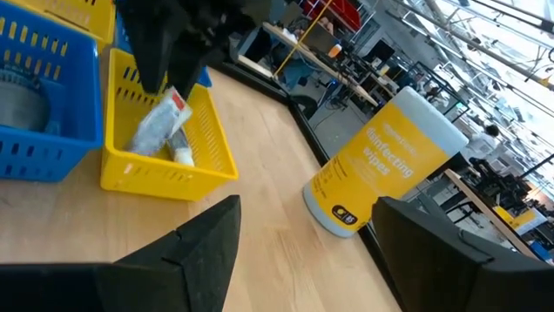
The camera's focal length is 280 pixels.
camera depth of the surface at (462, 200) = 253 centimetres
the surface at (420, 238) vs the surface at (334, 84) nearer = the surface at (420, 238)
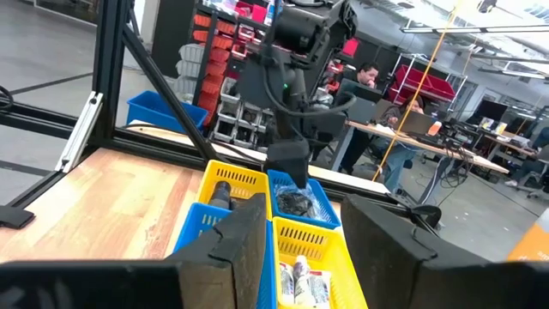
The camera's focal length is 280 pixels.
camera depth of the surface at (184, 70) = 232 centimetres
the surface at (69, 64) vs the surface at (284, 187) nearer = the surface at (284, 187)
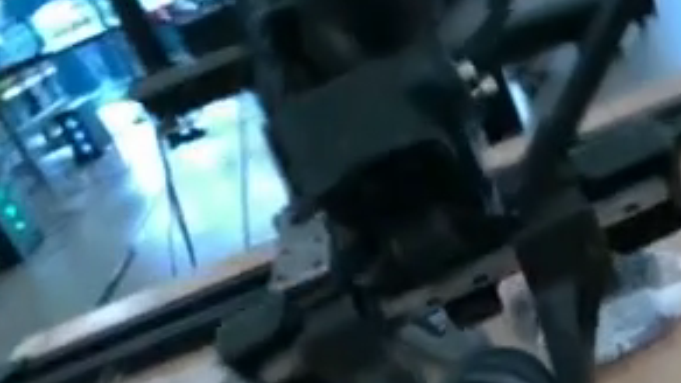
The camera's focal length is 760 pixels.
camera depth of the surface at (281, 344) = 27 centimetres
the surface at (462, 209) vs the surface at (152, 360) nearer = the surface at (462, 209)
